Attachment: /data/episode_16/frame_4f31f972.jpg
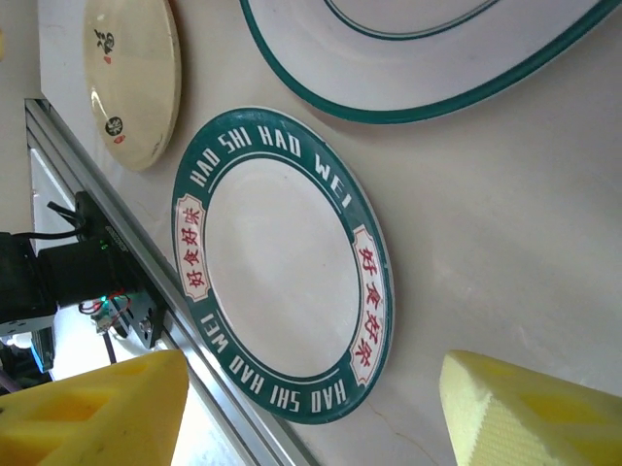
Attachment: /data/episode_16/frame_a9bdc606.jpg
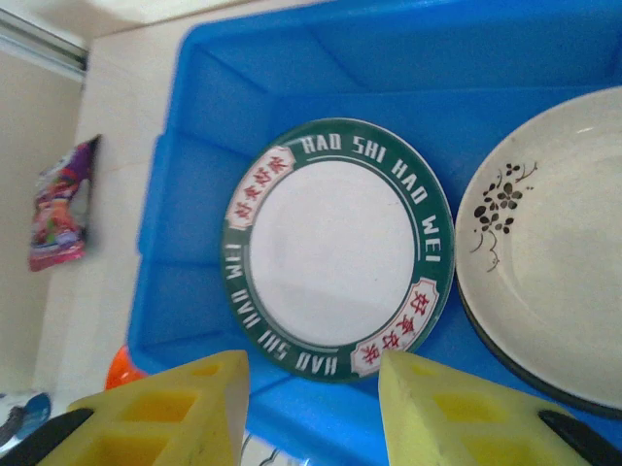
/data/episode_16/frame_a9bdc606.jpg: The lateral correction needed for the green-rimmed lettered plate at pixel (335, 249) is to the right.
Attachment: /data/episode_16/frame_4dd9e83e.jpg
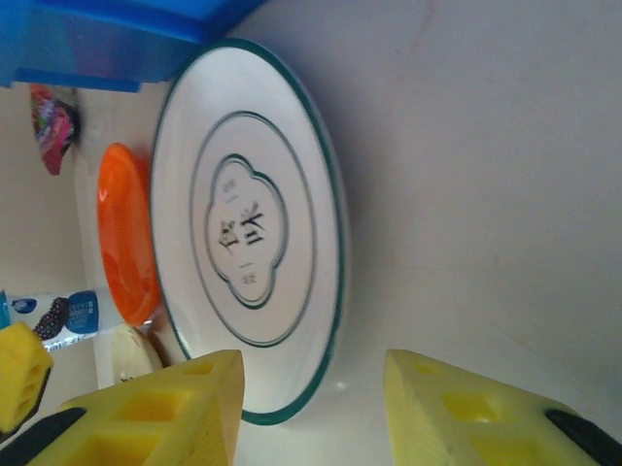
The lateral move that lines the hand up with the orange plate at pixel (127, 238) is 0.17 m left.
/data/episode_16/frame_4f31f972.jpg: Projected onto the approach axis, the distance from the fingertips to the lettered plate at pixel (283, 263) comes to 0.13 m.
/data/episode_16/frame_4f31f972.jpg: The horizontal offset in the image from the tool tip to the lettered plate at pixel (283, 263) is 0.02 m left.
